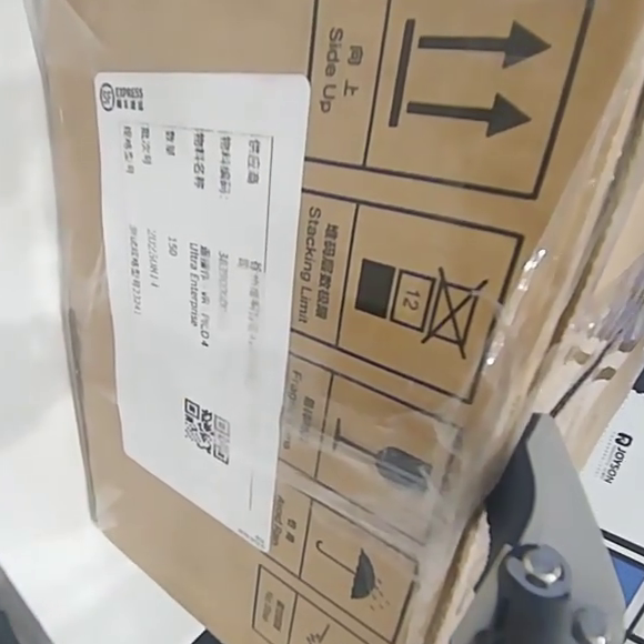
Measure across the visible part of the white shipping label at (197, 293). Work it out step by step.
Physical size: about 12.0 cm
Opposite edges: (195, 504), (201, 75)
Size in pixels = sqrt((201 - 195)^2 + (504 - 75)^2) = 429 px
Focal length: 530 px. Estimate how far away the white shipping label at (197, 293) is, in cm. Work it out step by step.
Distance from the camera = focal length * physical size / size in pixels = 530 * 12.0 / 429 = 14.8 cm
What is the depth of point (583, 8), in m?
0.068
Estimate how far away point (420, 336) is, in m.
0.101
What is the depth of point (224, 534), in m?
0.168
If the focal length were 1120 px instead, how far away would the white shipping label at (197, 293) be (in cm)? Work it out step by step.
Distance from the camera = focal length * physical size / size in pixels = 1120 * 12.0 / 429 = 31.3 cm
